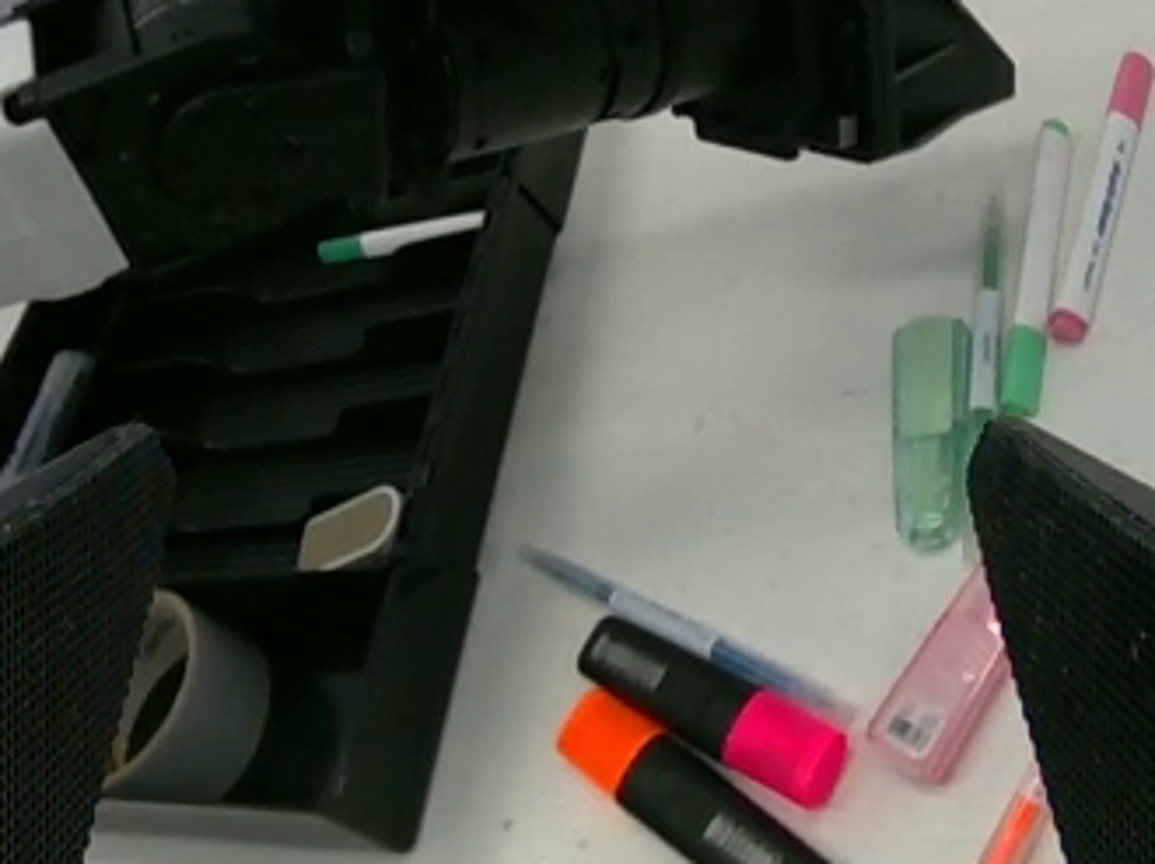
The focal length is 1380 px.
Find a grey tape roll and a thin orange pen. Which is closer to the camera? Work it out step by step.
Grey tape roll: at (190, 722), depth ≈ 52.5 cm
Thin orange pen: at (999, 851), depth ≈ 38.0 cm
Compare the depths: 38.0 < 52.5
Closer to the camera: thin orange pen
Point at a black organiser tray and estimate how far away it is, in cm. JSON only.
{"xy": [299, 386], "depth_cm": 65.9}
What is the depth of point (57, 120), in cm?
31.3
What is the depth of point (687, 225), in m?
0.598
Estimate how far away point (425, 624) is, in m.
0.507
